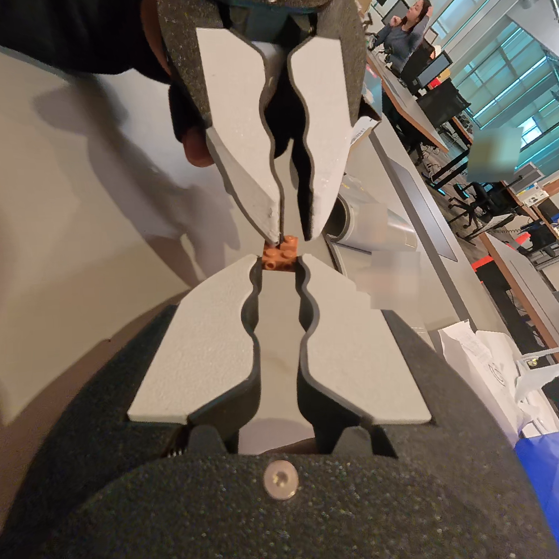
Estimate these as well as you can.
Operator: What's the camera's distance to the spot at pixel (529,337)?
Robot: Close to 146 cm.
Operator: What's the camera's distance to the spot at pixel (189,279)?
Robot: Close to 19 cm.
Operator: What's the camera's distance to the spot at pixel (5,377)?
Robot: Close to 12 cm.
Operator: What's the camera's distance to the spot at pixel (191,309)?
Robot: Close to 9 cm.
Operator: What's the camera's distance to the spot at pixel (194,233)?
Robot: Close to 21 cm.
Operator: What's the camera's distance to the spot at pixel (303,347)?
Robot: Close to 8 cm.
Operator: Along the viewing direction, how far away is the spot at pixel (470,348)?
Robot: I'd say 34 cm.
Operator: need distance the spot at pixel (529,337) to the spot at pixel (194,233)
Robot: Looks like 184 cm.
